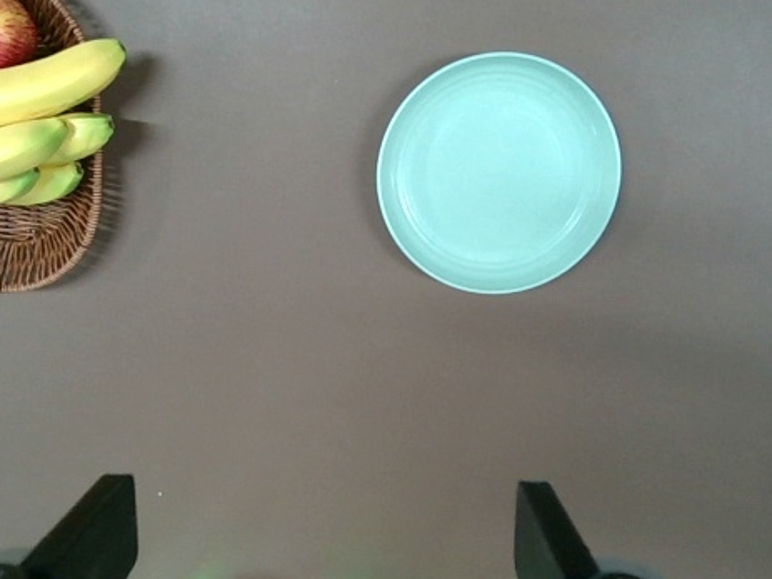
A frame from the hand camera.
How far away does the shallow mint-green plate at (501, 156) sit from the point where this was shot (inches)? 21.6in
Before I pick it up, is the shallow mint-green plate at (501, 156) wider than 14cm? yes
